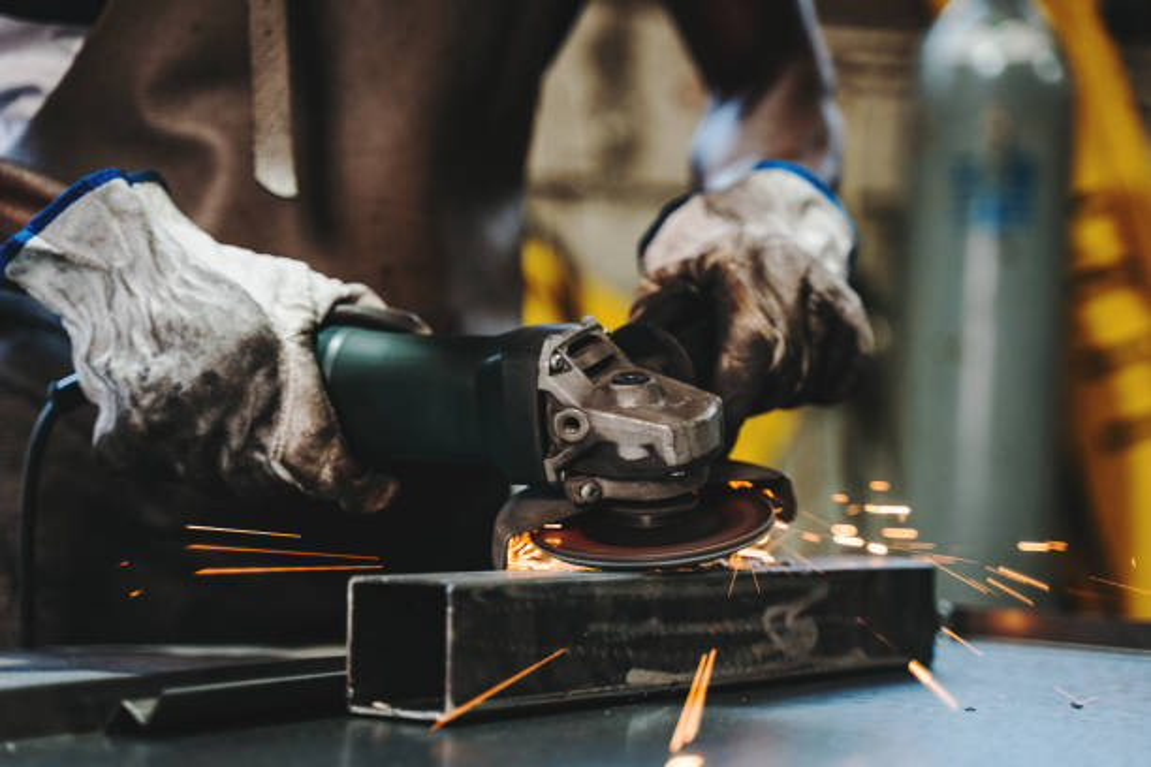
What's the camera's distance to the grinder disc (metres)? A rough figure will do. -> 0.78 m
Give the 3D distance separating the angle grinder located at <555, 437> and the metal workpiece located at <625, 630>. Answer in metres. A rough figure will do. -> 0.10 m
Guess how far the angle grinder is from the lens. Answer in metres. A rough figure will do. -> 0.75 m
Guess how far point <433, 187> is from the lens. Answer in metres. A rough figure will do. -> 1.02 m
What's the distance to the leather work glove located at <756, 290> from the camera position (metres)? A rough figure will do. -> 0.92 m
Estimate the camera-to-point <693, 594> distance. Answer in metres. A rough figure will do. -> 0.78 m
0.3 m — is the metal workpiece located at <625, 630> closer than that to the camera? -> No
